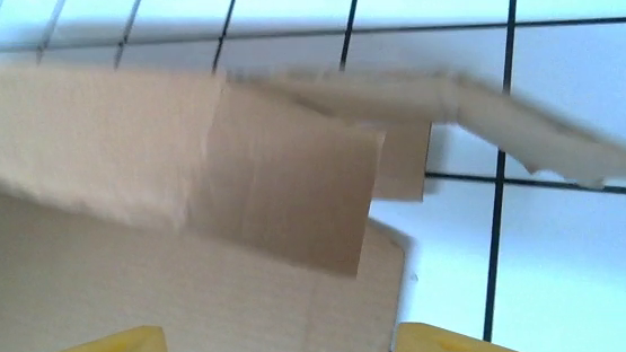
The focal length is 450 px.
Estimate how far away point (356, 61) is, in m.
0.29
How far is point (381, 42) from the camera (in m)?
0.29
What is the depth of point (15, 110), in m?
0.16
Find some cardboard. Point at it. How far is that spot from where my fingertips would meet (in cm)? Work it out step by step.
Where the fingertips would meet: pixel (280, 348), depth ≈ 9.3 cm
Cardboard: pixel (176, 151), depth ≈ 12.6 cm
Forward = object depth - fingertip depth = 12.6 - 9.3 = 3.3 cm
Right of the fingertips ≈ -2.9 cm
Down from the fingertips ≈ -4.4 cm
Distance = sqrt(forward^2 + right^2 + down^2) = sqrt(3.3^2 + (-2.9)^2 + (-4.4)^2) = 6.2 cm
